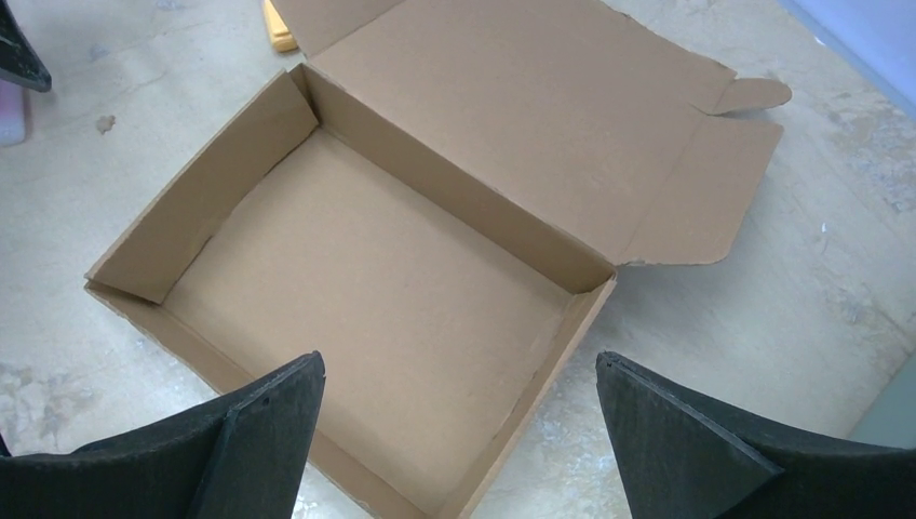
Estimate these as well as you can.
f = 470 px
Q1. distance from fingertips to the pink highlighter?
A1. 429 millimetres

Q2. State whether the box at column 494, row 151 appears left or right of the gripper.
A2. right

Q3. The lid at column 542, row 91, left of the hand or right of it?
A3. right

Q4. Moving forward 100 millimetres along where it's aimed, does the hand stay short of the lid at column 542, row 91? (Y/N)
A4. Y

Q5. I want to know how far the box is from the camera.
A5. 313 millimetres

